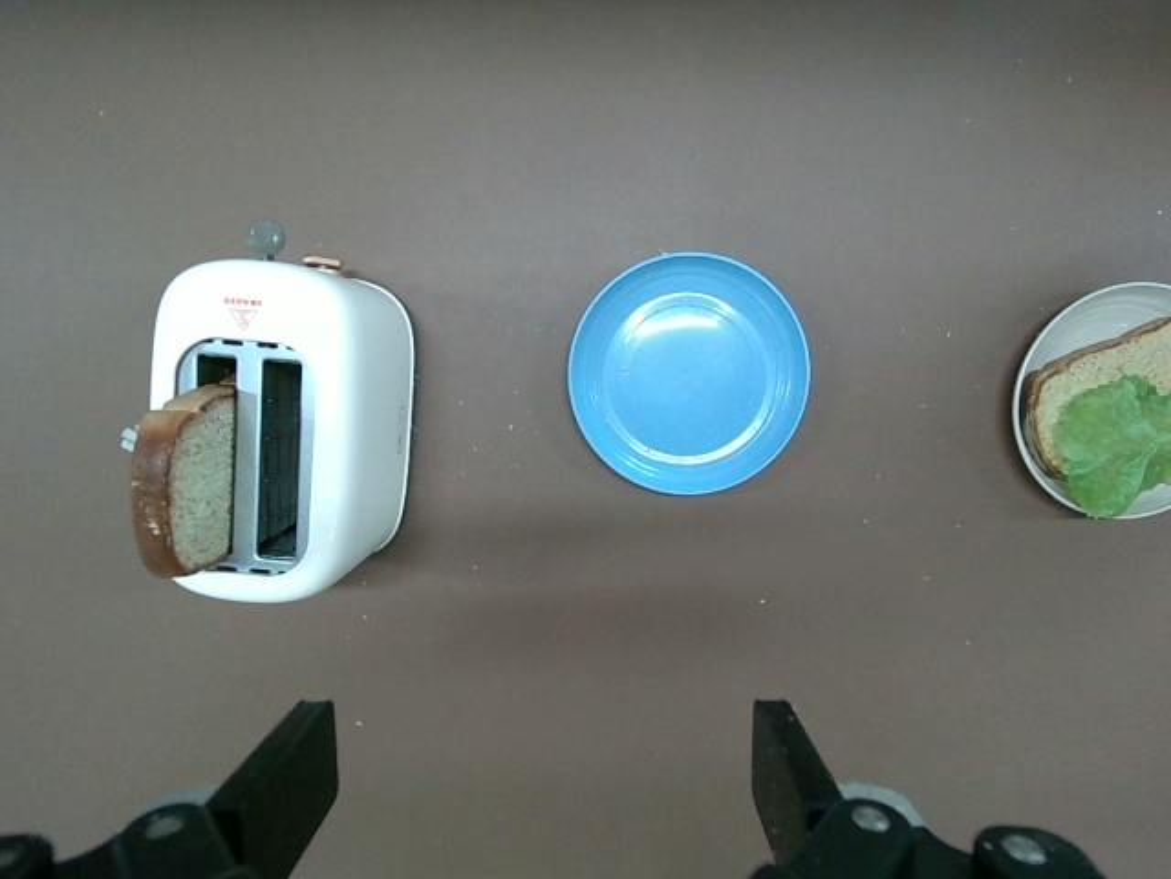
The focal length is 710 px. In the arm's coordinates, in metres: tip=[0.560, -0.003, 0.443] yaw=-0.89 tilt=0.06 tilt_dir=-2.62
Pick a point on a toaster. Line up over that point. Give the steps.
Toaster: at (315, 339)
Going straight down, the gripper lands at: (585, 444)
Error right in the picture ≈ -0.164 m
Error up in the picture ≈ 0.092 m
Picture right, in the arm's axes = (cos(yaw), sin(yaw)) = (cos(-0.89), sin(-0.89)) = (0.629, -0.777)
Picture up, in the arm's axes = (-sin(yaw), cos(yaw)) = (0.777, 0.629)
Move = error right × picture right + error up × picture up = -0.164 × (0.629, -0.777) + 0.092 × (0.777, 0.629) = (-0.032, 0.185) m
Target = tip + move = (0.560, -0.003) + (-0.032, 0.185) = (0.528, 0.182) m
Length of the move = √((-0.032)² + 0.185²) = 0.188 m
Lined up to begin with (within 0.02 m)? 0.188 ≥ 0.02, so no
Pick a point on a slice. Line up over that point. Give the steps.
Slice: at (185, 449)
Going straight down, the gripper lands at: (585, 444)
Error right in the picture ≈ -0.219 m
Error up in the picture ≈ 0.032 m
Picture right, in the arm's axes = (cos(yaw), sin(yaw)) = (cos(-0.89), sin(-0.89)) = (0.629, -0.777)
Picture up, in the arm's axes = (-sin(yaw), cos(yaw)) = (0.777, 0.629)
Move = error right × picture right + error up × picture up = -0.219 × (0.629, -0.777) + 0.032 × (0.777, 0.629) = (-0.113, 0.190) m
Target = tip + move = (0.560, -0.003) + (-0.113, 0.190) = (0.447, 0.187) m
Length of the move = √((-0.113)² + 0.190²) = 0.221 m
Lined up to begin with (within 0.02 m)? 0.221 ≥ 0.02, so no
